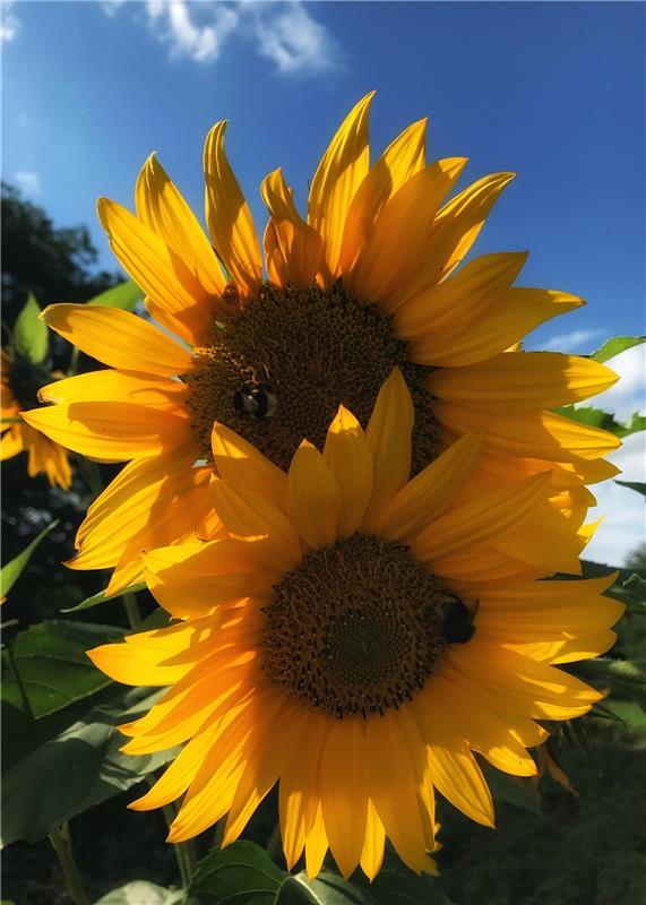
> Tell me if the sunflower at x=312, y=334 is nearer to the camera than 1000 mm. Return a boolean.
true
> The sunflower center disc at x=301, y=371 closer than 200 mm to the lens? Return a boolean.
false
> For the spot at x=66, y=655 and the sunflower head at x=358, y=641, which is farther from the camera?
spot at x=66, y=655
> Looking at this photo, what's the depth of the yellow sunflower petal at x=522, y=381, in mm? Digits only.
475
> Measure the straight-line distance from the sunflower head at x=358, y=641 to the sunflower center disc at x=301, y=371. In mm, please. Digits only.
117
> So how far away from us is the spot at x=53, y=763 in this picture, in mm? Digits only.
534
